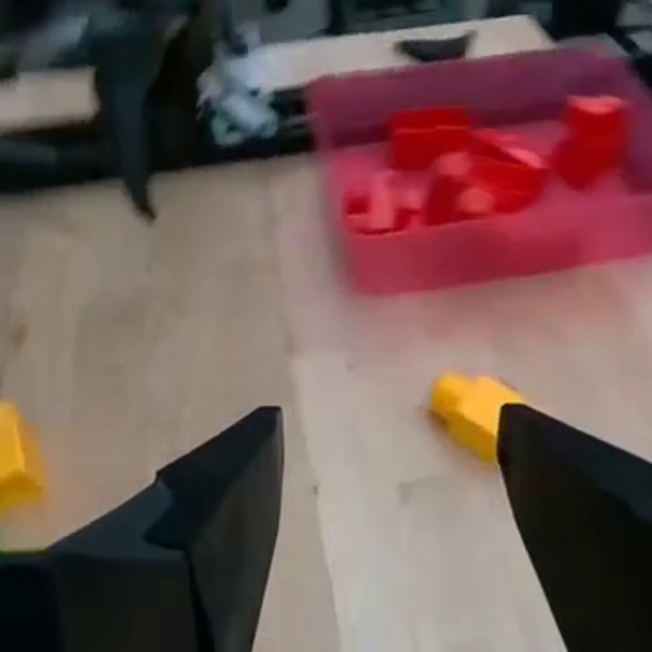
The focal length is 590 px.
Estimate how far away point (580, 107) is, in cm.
44.4
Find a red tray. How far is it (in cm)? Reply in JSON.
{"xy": [508, 163], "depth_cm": 46.1}
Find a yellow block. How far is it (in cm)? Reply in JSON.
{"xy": [475, 408], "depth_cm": 32.8}
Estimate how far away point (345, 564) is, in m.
0.309
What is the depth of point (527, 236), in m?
0.391
